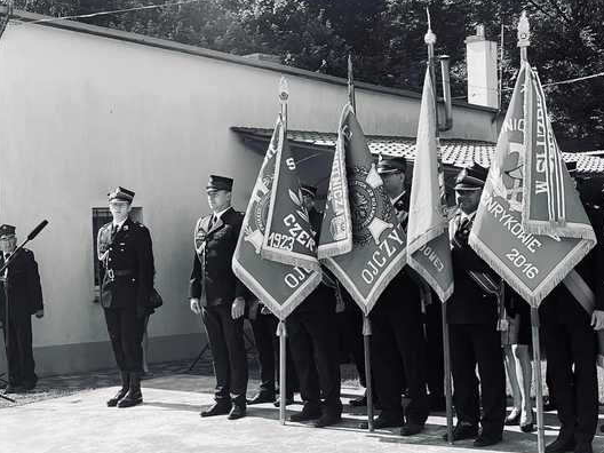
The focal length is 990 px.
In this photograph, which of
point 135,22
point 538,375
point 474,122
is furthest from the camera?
point 135,22

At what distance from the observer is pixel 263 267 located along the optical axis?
803 cm

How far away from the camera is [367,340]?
7.54 meters

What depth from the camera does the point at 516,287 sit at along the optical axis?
21.5ft

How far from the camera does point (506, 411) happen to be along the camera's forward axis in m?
7.56

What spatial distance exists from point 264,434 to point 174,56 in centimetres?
756

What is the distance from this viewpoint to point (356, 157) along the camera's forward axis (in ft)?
25.3

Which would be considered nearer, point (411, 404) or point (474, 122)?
point (411, 404)

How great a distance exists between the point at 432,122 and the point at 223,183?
2117 millimetres

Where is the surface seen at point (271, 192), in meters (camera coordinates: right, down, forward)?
(-0.25, -0.28, 8.10)

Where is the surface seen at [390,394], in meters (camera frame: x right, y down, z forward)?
(0.68, 1.29, 7.62)

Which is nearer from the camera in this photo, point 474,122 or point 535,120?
point 535,120

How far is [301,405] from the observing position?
8850 mm

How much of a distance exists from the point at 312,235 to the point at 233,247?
82 cm

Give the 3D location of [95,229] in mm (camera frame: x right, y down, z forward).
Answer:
(-2675, 37, 12906)

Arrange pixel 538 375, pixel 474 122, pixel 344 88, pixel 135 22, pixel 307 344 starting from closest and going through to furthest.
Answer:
1. pixel 538 375
2. pixel 307 344
3. pixel 344 88
4. pixel 474 122
5. pixel 135 22

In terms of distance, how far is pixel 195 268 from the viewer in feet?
28.4

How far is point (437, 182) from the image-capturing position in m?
7.10

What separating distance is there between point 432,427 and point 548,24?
24.1 m

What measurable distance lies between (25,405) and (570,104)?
22.7 metres

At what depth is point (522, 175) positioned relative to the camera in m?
6.68

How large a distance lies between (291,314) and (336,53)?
23874mm

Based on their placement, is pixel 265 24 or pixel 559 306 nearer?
pixel 559 306
